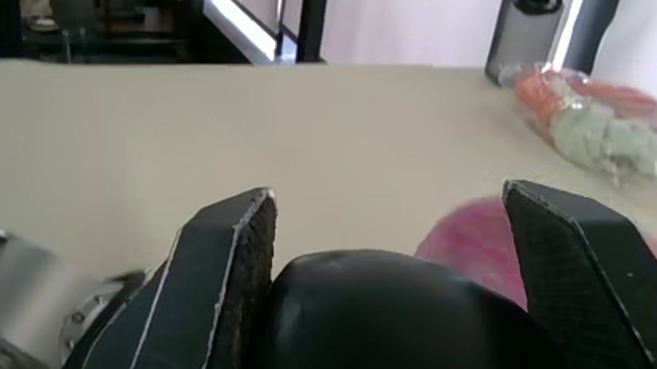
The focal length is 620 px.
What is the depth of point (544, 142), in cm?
76.9
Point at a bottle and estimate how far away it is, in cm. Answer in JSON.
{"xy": [532, 3], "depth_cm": 88.1}
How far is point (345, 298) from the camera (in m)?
0.08
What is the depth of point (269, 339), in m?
0.07
